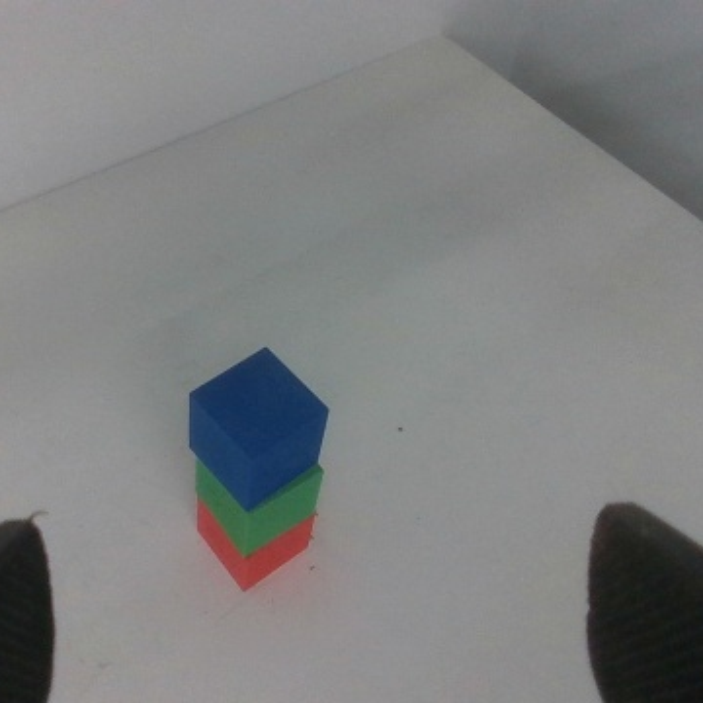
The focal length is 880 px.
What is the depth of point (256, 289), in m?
0.70
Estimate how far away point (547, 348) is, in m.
0.67
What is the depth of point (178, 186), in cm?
77.0
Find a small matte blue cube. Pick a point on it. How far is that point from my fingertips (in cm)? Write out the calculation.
Where the fingertips would meet: at (318, 582), depth ≈ 11.9 cm
Small matte blue cube: at (256, 411), depth ≈ 42.3 cm
Forward = object depth − fingertip depth = 42.3 − 11.9 = 30.4 cm
Right of the fingertips ≈ -1.9 cm
Down from the fingertips ≈ -0.3 cm
Straight-line distance = √(forward² + right² + down²) = √(30.4² + (-1.9)² + (-0.3)²) = 30.5 cm
